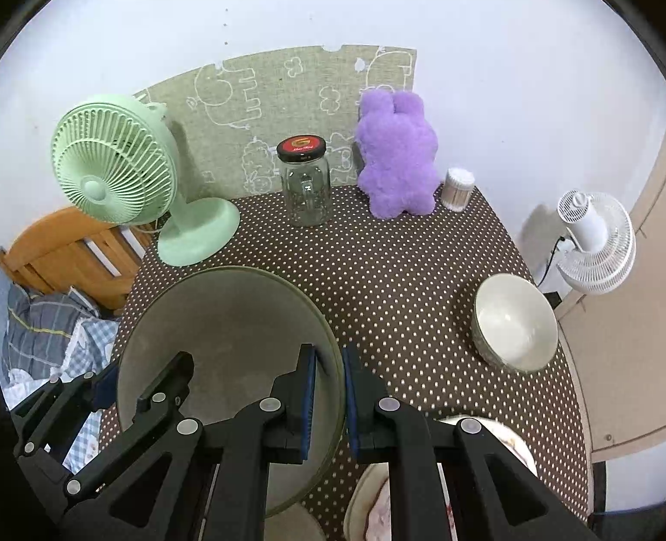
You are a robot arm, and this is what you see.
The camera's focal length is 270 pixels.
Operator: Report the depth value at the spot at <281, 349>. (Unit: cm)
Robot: Somewhere near 13.1 centimetres.
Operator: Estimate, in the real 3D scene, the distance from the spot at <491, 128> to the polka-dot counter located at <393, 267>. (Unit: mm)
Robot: I get 376 millimetres.
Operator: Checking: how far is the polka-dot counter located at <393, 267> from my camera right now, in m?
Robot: Looks like 0.380 metres.
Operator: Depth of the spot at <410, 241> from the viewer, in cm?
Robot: It's about 40.9 centimetres away.
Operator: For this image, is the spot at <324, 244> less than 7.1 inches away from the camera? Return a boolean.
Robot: False
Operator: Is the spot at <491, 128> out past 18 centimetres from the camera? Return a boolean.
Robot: True
